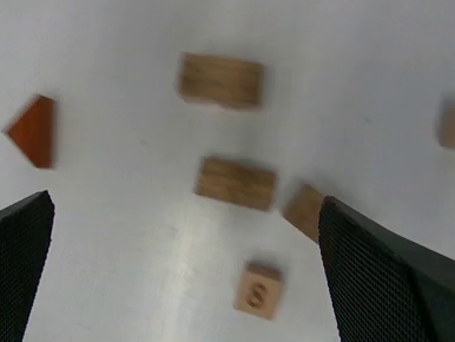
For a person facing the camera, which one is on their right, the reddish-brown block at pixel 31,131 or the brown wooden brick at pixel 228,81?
The reddish-brown block

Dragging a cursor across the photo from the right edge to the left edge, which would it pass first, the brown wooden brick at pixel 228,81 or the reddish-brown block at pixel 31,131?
The brown wooden brick

